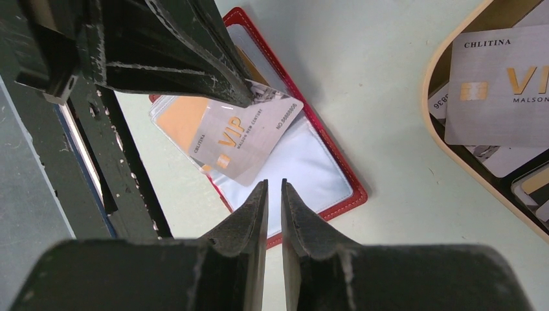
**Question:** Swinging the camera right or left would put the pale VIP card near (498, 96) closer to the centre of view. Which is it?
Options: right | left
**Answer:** right

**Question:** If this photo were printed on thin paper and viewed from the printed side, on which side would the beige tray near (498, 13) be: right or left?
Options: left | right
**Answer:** right

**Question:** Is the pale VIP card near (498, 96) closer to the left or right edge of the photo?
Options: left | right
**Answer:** right

